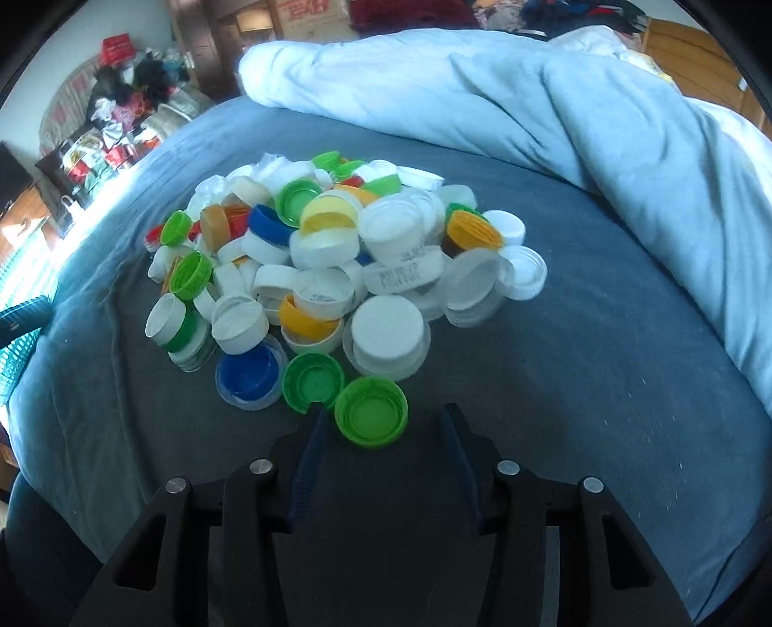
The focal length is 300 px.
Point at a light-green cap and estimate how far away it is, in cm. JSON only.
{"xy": [372, 417], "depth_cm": 11.5}
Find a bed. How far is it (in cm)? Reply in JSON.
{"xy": [603, 386], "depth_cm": 11.1}
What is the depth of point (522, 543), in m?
0.045
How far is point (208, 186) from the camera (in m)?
0.203
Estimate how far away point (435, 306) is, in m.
0.134
